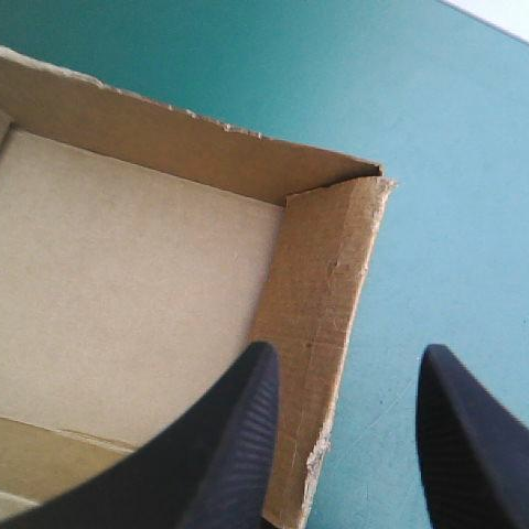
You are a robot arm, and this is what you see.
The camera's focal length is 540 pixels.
Robot, is the box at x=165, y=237 under 420 mm from your finger tips? True or false?
Answer: true
